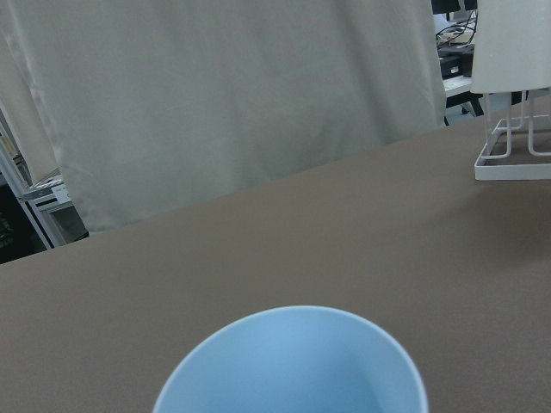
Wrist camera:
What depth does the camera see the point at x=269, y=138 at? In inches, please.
About 43.2 inches.
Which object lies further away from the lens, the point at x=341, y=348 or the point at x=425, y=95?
The point at x=425, y=95.
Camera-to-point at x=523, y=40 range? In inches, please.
About 11.5 inches.
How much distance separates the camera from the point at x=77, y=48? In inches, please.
About 38.5 inches.
